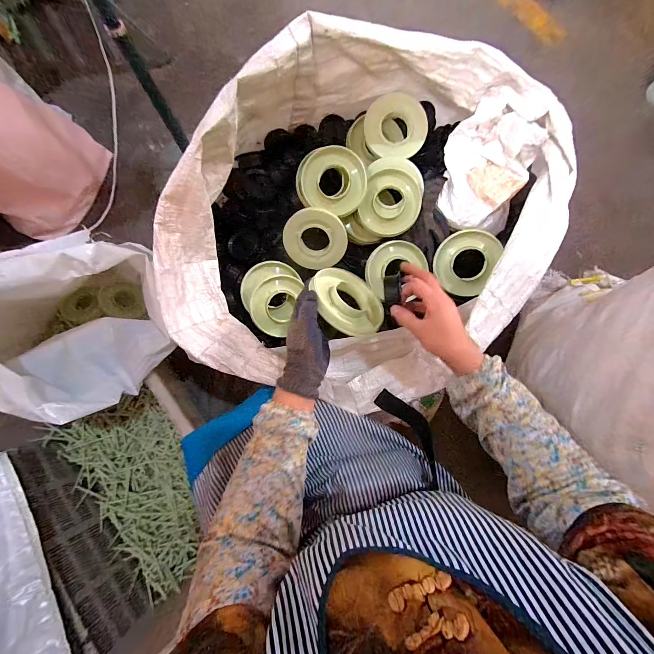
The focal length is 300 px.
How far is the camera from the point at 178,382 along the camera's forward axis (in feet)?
2.855

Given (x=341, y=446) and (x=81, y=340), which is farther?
(x=81, y=340)

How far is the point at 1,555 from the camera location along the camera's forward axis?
1.925 ft

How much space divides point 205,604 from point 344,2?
242.3 centimetres

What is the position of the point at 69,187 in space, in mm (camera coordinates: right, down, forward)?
(-853, -461, 992)

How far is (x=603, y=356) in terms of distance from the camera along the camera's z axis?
46.7cm

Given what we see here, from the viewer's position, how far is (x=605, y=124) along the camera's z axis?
4.704ft

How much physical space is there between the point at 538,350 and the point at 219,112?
0.773 meters

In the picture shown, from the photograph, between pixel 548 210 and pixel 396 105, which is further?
pixel 396 105

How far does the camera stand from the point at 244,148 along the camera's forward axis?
61.0cm

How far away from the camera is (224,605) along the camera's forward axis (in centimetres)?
25.0

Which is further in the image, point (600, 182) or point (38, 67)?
point (600, 182)

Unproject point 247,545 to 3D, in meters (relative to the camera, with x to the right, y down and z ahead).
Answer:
(-0.084, 0.232, 0.315)

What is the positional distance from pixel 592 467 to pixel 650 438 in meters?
0.087

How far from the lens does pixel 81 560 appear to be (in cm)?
67.2

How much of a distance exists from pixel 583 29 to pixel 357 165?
5.942 ft

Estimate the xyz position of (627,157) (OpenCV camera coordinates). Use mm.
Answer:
(1463, -826, 1414)

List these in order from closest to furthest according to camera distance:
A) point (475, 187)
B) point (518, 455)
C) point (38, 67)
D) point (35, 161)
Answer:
point (518, 455)
point (475, 187)
point (35, 161)
point (38, 67)

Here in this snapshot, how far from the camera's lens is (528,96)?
503 mm

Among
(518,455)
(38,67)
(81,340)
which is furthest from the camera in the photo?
(38,67)

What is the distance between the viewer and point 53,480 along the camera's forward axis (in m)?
0.733

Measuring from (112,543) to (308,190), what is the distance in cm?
98.4

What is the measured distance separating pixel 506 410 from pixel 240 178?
636 millimetres
